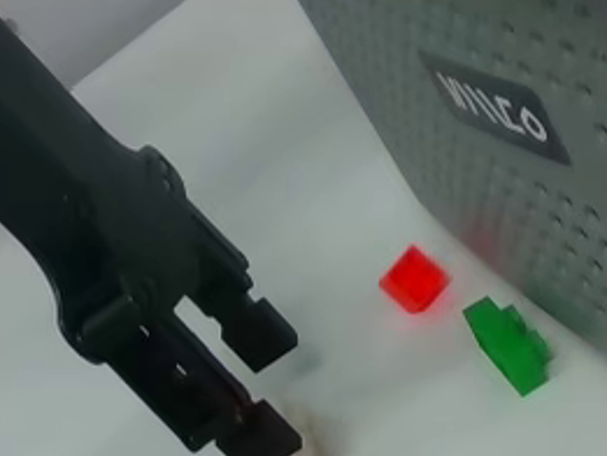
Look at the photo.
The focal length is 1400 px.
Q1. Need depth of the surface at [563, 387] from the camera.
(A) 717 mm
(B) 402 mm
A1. B

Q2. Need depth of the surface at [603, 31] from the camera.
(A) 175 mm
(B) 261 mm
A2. B

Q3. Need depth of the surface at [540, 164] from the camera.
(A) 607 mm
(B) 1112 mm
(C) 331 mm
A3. C

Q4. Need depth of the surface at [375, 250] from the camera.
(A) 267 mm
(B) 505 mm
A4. B

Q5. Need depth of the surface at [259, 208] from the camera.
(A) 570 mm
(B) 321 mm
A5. A

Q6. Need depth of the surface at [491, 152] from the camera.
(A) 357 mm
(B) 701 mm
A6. A

